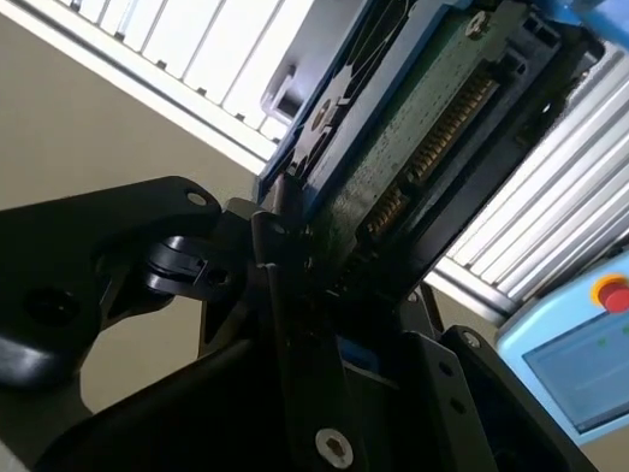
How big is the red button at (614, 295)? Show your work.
True size ≈ 3.0 cm
Opposite edges: (604, 285), (628, 309)
Apparent size = √((628 - 604)² + (309 - 285)²) = 34 px
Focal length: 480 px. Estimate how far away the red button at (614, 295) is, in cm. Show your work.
Distance from the camera = focal length × true size / apparent size = 480 × 3.0 / 34 = 42.4 cm
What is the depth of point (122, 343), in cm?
158.1
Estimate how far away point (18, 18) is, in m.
0.409
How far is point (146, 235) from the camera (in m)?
0.096
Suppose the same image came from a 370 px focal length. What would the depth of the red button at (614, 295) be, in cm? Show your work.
Distance from the camera = focal length × true size / apparent size = 370 × 3.0 / 34 = 32.6 cm
